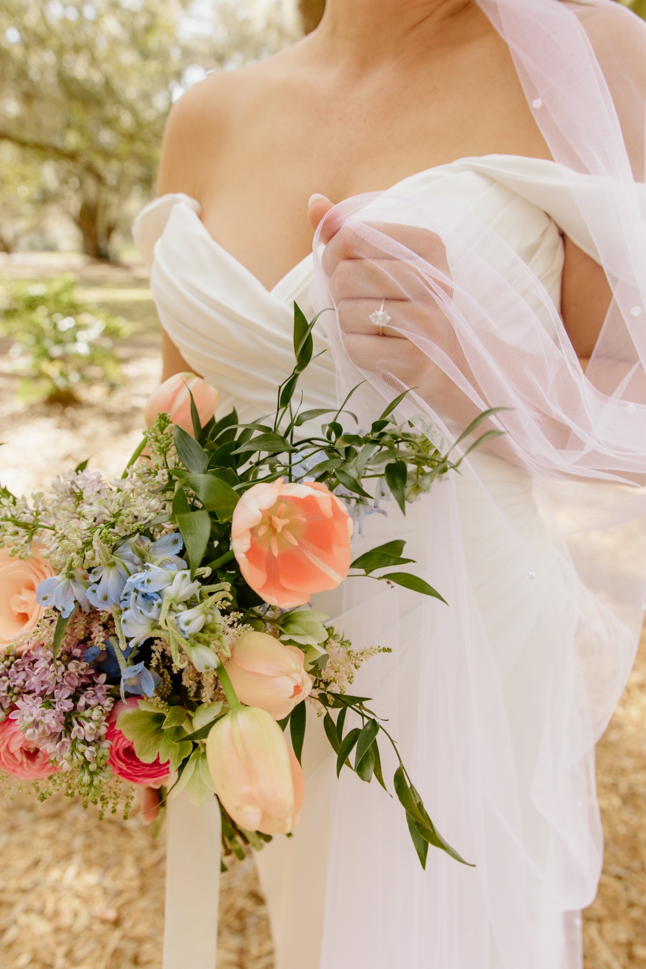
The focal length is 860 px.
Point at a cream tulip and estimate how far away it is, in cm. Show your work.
Pixel: (255, 771)
Edges: (231, 710), (281, 833)
Apparent size = sqrt((281 - 231)**2 + (833 - 710)**2) = 133 px
Real size ~ 7.2 cm
Distance = focal length * real size / apparent size = 860 * 7.2 / 133 = 46.6 cm
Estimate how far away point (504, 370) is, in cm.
65.0
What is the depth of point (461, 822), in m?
0.686
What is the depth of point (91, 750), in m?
0.532
